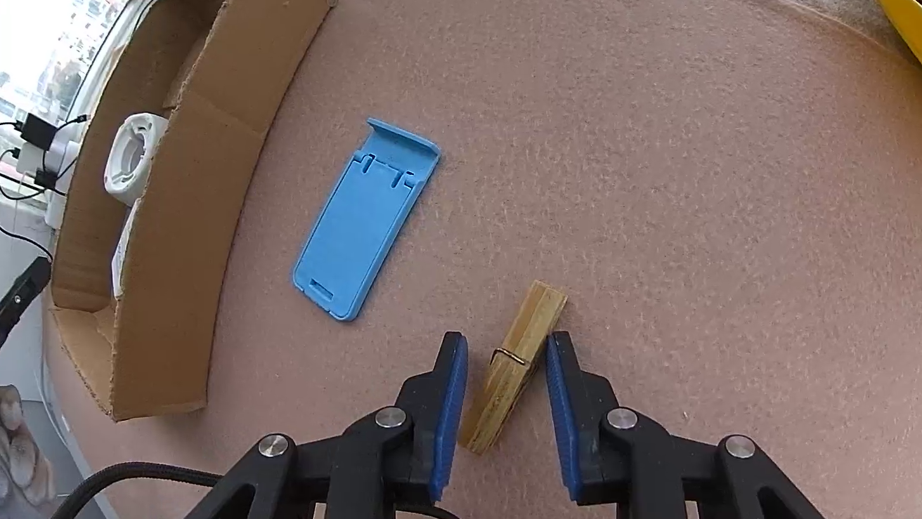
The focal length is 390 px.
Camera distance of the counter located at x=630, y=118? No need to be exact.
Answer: Looks like 14 centimeters.
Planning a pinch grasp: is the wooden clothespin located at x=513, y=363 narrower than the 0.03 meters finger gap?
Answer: Yes
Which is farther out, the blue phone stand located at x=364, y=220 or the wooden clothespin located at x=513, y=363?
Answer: The blue phone stand is further away.
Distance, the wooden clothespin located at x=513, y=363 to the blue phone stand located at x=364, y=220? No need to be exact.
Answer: roughly 8 centimeters
